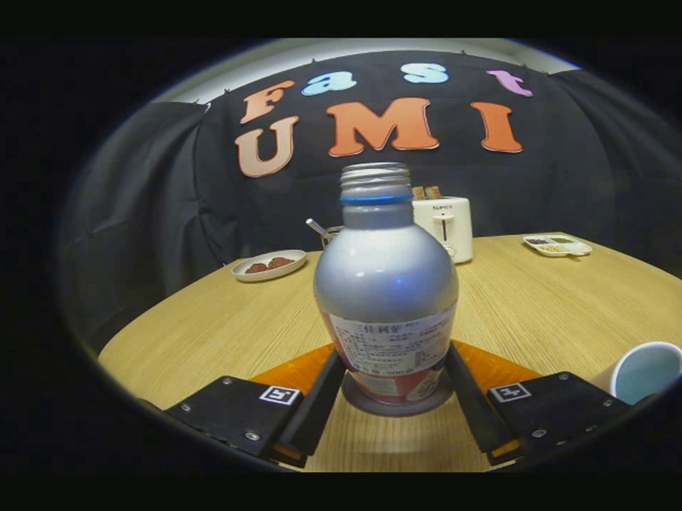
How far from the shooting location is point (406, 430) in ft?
0.344

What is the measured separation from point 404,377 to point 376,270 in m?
0.069

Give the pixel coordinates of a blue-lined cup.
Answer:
(646, 370)

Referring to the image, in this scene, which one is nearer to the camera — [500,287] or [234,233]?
[500,287]

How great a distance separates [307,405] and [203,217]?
101.4 cm

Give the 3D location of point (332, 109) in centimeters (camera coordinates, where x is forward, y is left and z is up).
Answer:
(62.7, 5.7, 55.3)

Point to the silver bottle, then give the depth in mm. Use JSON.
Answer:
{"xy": [386, 298], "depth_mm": 81}

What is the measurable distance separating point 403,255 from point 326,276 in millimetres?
32

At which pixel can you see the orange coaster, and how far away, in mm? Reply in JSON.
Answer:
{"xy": [496, 365], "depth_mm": 85}

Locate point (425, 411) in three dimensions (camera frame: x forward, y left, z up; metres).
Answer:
(0.116, -0.051, -0.123)

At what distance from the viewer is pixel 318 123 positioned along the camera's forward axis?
2.147 feet

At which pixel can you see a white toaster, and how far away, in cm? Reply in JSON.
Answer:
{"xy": [446, 227], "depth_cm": 37.1}

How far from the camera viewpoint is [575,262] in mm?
272

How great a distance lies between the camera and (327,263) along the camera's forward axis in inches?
3.74

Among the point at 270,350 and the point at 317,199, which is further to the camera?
the point at 317,199

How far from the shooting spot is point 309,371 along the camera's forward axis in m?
0.108

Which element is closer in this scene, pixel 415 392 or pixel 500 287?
pixel 415 392

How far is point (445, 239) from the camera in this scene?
1.240 feet

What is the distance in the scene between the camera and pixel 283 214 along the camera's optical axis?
799 mm

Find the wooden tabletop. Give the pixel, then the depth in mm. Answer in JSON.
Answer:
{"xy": [552, 305], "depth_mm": 184}

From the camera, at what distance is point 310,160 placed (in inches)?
27.67

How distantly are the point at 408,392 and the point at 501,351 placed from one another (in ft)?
0.366
